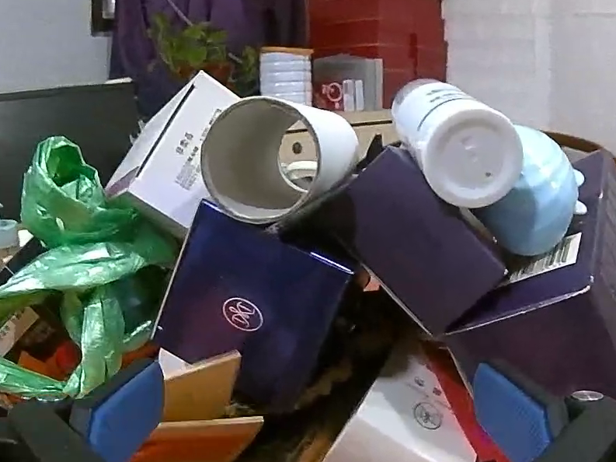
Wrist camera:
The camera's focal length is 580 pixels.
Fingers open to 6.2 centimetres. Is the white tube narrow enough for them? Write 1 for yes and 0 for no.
1
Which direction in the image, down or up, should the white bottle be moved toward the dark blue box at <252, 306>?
Down
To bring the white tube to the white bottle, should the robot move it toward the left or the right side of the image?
Right
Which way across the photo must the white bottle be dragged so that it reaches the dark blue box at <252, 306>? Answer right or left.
Left
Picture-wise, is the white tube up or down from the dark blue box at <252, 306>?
Up
